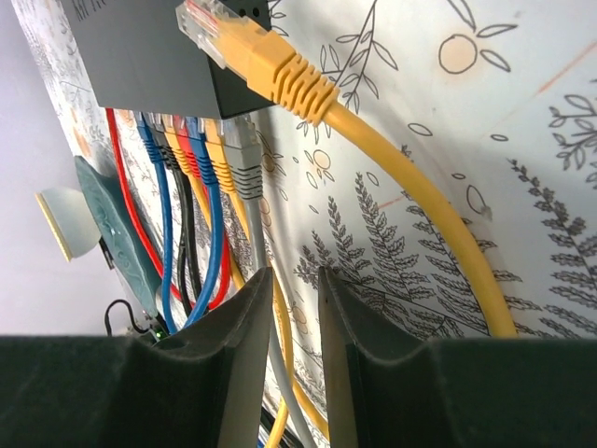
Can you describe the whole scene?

A black box sits on a white surface printed with a leaf and twig pattern, with a row of red, blue, black, yellow and grey cables running from one side. A yellow cable with a clear-tipped plug lies unplugged across the box's corner. A round greenish object and a cream-coloured one are off to the left, and two dark gripper fingers reach in from the bottom.

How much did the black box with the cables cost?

I can't tell what the black box cost from a photo.

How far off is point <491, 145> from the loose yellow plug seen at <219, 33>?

2.7 inches.

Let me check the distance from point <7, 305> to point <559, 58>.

33.5 inches.

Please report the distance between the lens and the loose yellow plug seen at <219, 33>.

3.5 inches.

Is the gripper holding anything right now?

No, the gripper's black fingers are apart and nothing appears to be held between them.

